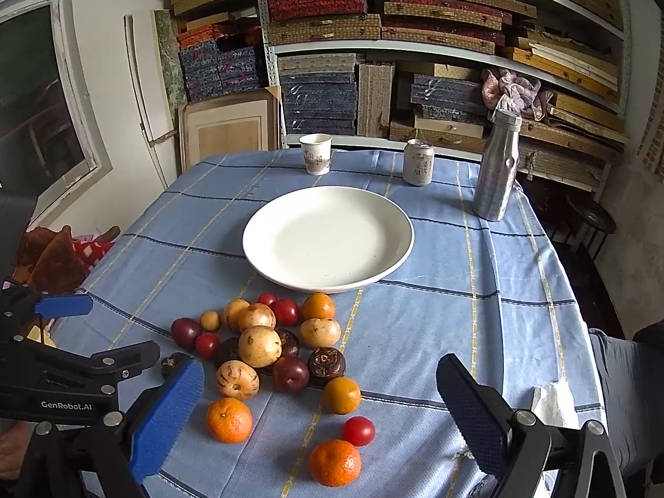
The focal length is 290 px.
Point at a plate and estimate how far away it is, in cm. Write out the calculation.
Position in the image: (328, 239)
Endpoints: (242, 239), (413, 239)
Span in the image = 413 - 242 = 171 px
Actual span ≈ 25.2 cm
Depth = focal length * actual span / span in the image = 290 * 25.2 / 171 = 42.7 cm
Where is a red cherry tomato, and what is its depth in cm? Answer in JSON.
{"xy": [357, 431], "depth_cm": 23.2}
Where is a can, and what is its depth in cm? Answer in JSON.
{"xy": [417, 154], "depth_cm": 52.3}
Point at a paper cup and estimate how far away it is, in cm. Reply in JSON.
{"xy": [315, 145], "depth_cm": 57.5}
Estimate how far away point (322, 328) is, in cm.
30.2
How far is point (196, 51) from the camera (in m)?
1.182
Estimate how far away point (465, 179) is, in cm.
59.2
